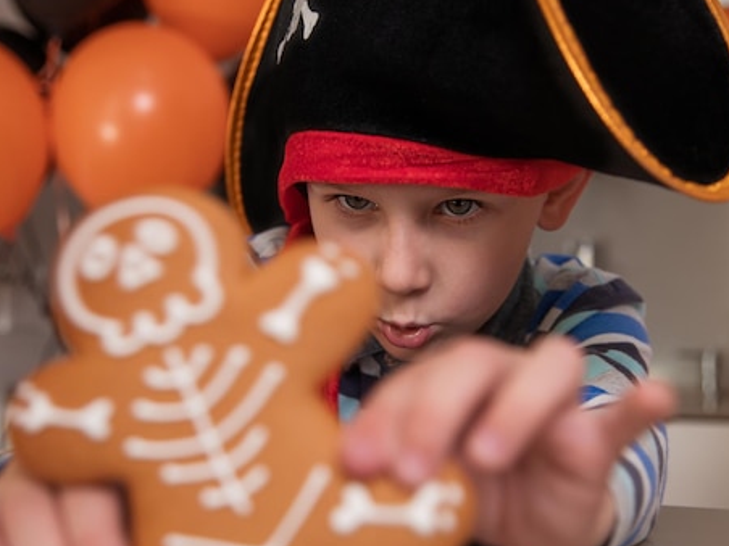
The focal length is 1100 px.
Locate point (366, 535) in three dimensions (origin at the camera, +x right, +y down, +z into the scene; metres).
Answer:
(0.00, 0.07, 0.28)

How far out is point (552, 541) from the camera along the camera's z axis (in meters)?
0.36

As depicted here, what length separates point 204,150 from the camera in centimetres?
162

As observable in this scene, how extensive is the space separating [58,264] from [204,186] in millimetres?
1444

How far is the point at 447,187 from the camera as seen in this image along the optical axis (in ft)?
1.98

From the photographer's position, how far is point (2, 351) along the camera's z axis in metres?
2.41

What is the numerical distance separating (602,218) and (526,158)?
187 centimetres

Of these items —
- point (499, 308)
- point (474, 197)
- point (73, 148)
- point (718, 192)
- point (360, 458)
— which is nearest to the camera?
point (360, 458)

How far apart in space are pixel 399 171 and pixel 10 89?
120cm

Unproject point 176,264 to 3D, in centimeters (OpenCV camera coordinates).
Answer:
(-5, 0, 30)

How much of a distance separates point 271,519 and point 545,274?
57 centimetres

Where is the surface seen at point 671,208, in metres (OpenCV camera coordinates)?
(0.65, -0.14, 2.33)

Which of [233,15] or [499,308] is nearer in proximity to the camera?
[499,308]

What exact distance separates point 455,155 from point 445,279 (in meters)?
0.08

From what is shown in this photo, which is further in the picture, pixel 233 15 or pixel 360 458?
pixel 233 15

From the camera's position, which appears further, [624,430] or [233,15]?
[233,15]

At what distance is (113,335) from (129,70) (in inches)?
52.6

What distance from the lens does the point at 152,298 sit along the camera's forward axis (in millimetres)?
296

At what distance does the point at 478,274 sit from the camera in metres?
0.65

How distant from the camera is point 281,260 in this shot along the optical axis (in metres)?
0.30

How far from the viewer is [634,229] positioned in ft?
7.82

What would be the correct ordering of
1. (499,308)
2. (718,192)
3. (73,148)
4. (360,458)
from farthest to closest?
(73,148) > (499,308) > (718,192) > (360,458)

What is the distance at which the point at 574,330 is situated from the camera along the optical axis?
2.27 ft
